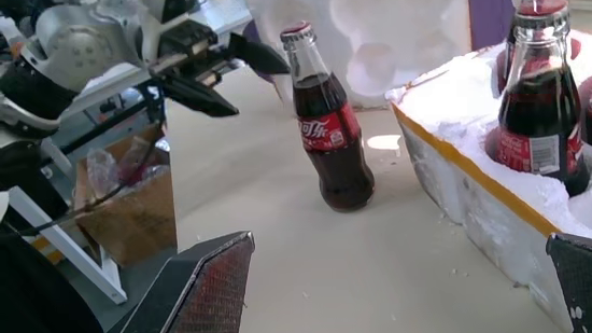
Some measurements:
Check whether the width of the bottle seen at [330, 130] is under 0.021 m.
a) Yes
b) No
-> b)
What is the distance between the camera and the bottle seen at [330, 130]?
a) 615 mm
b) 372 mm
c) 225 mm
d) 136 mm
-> b)
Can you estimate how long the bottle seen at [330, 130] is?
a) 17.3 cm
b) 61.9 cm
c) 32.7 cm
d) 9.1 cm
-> a)
